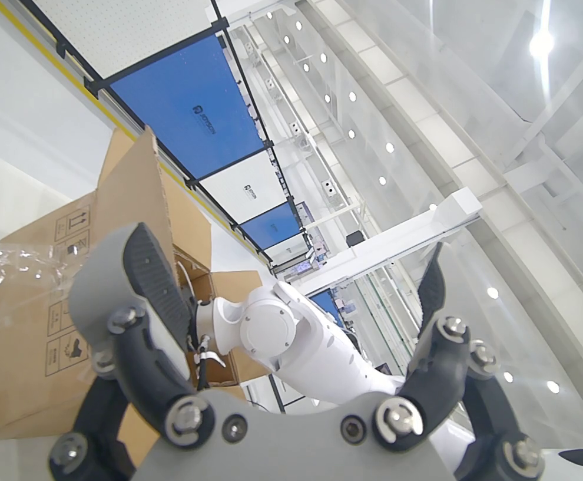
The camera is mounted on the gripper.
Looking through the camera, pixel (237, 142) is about 3.21 m away.
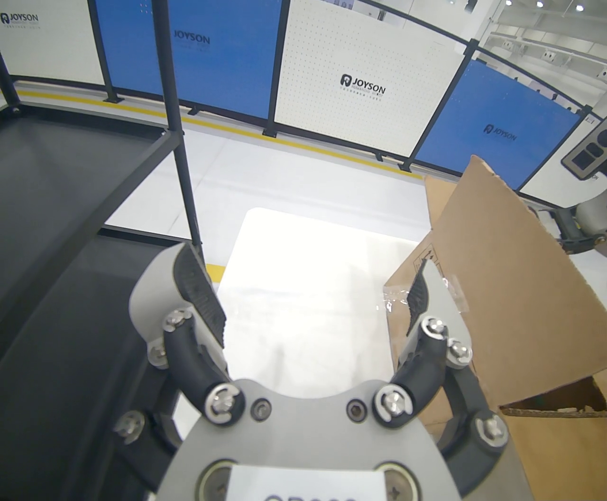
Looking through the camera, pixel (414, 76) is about 1.84 m away.
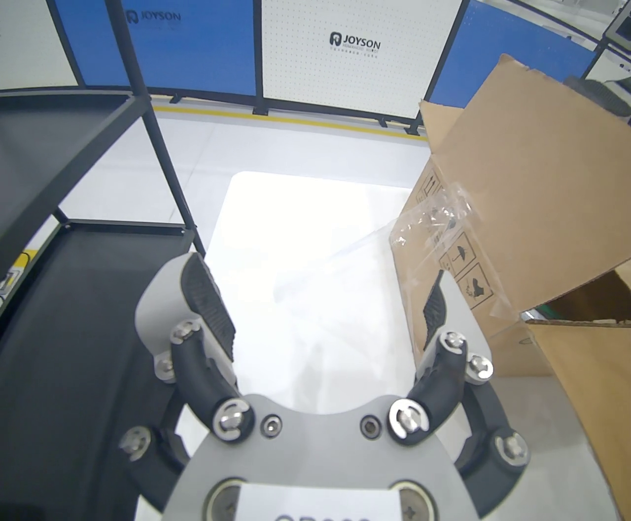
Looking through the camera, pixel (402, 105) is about 2.16 m away.
